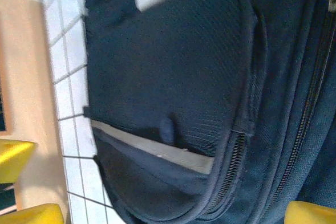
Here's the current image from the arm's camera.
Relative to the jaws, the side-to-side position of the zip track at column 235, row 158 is 3.3cm right.
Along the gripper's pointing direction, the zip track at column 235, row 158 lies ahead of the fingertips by 3.2cm.
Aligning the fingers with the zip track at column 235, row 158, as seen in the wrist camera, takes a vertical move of 0.7cm up.
